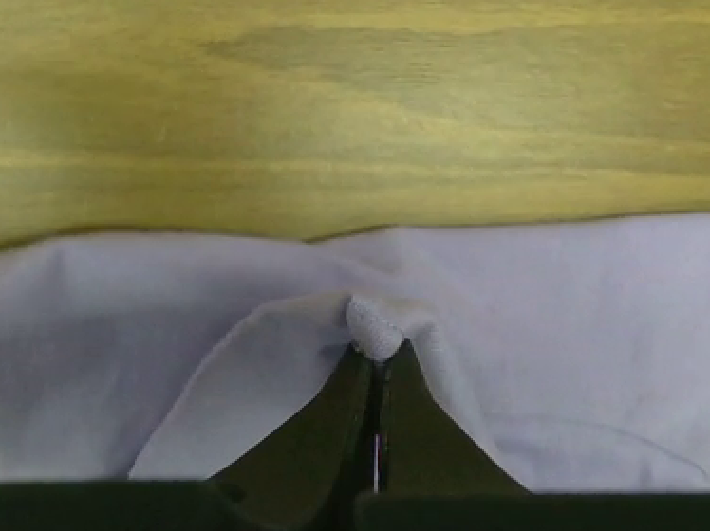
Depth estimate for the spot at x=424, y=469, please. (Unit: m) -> In camera coordinates, the spot at x=424, y=469 has a depth of 0.083m.
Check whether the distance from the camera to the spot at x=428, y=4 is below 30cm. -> yep
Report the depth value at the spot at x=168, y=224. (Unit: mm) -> Measured from the camera, the spot at x=168, y=224 is 192mm away.
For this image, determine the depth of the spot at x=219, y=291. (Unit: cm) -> The spot at x=219, y=291 sits 19.0cm from the camera.
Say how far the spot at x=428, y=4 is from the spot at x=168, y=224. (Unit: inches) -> A string stretched from the spot at x=428, y=4 to the spot at x=168, y=224 would measure 3.6in.
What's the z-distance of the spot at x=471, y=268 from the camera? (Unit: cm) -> The spot at x=471, y=268 is at a depth of 21.6cm.
